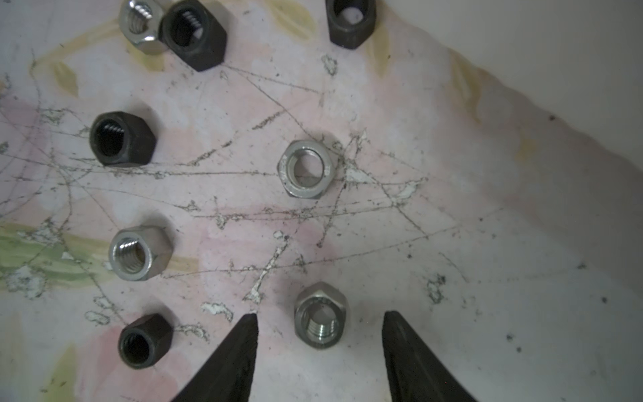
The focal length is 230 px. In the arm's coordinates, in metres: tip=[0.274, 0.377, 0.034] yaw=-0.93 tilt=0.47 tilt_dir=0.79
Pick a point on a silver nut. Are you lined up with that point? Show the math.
Silver nut: at (141, 246)
Where the gripper would land: (321, 313)
Error right in the picture ~ -0.092 m
Error up in the picture ~ 0.027 m
Picture right, in the arm's axes = (cos(yaw), sin(yaw)) = (cos(-0.93), sin(-0.93)) = (0.598, -0.802)
Picture up, in the arm's axes = (-sin(yaw), cos(yaw)) = (0.802, 0.598)
Move = error right * picture right + error up * picture up = -0.092 * (0.598, -0.802) + 0.027 * (0.802, 0.598) = (-0.033, 0.090) m
Target = tip + move = (0.274, 0.377) + (-0.033, 0.090) = (0.241, 0.467) m
Distance to move = sqrt((-0.033)**2 + 0.090**2) = 0.096 m
Lined up (within 0.02 m)? 0.096 >= 0.02, so no
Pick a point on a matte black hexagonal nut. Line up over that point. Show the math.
Matte black hexagonal nut: at (347, 34)
Where the gripper would land: (321, 313)
Error right in the picture ~ 0.011 m
Error up in the picture ~ 0.115 m
Picture right, in the arm's axes = (cos(yaw), sin(yaw)) = (cos(-0.93), sin(-0.93)) = (0.598, -0.802)
Picture up, in the arm's axes = (-sin(yaw), cos(yaw)) = (0.802, 0.598)
Move = error right * picture right + error up * picture up = 0.011 * (0.598, -0.802) + 0.115 * (0.802, 0.598) = (0.099, 0.060) m
Target = tip + move = (0.274, 0.377) + (0.099, 0.060) = (0.373, 0.437) m
Distance to move = sqrt(0.099**2 + 0.060**2) = 0.116 m
Already lined up (within 0.02 m)? 0.116 >= 0.02, so no
